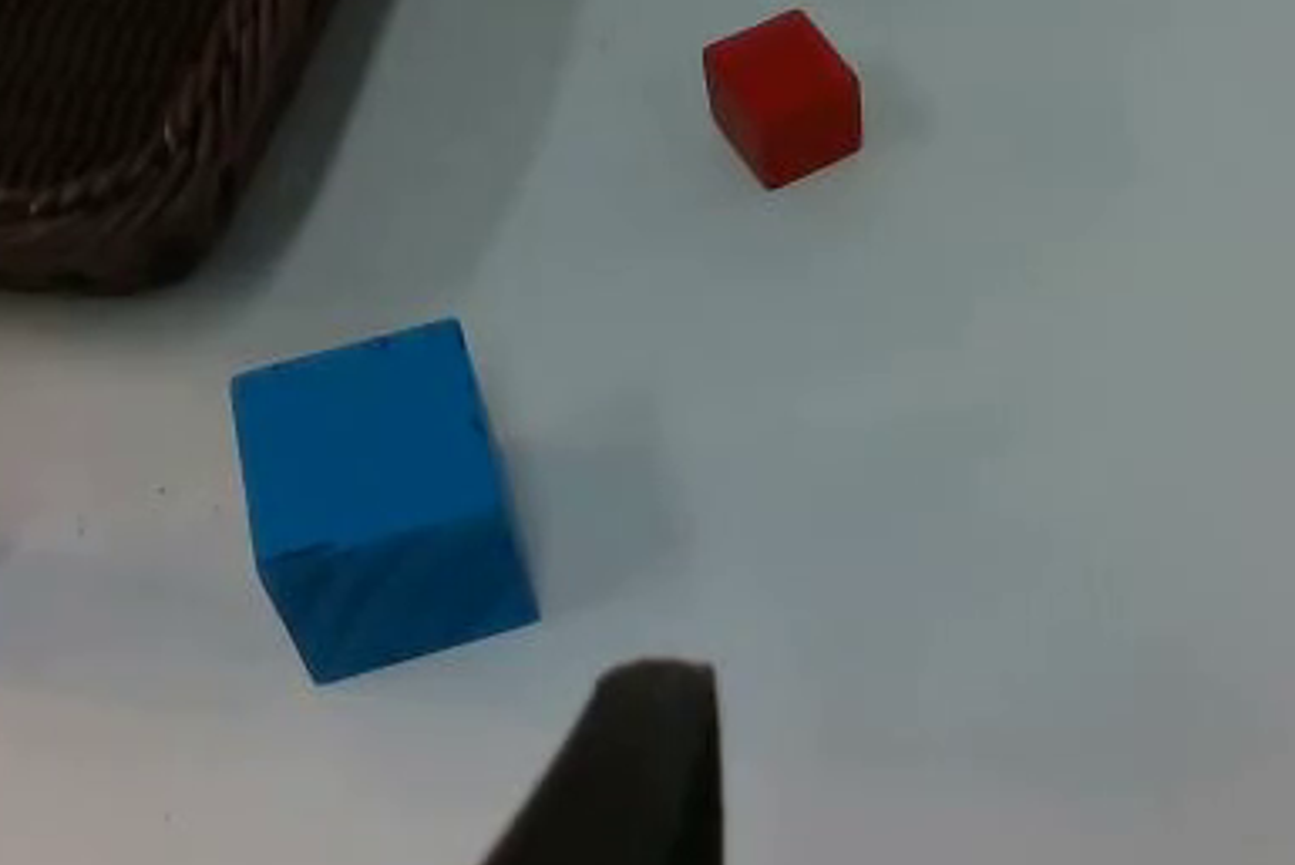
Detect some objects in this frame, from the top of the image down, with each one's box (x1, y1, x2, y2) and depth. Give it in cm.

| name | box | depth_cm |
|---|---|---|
| red cube | [703, 10, 861, 188] | 50.0 |
| blue cube | [232, 320, 538, 683] | 39.9 |

